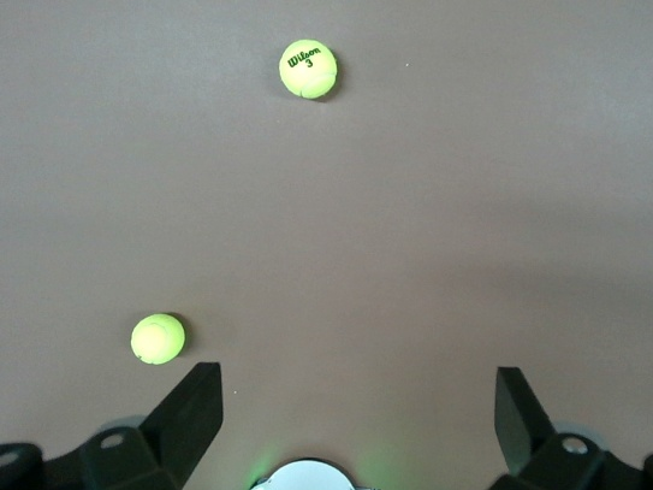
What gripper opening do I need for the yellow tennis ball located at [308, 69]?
Approx. 6.8 cm.
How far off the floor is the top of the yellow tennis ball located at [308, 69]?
Approx. 6.2 cm.
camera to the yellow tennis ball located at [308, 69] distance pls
Approx. 54.5 cm.
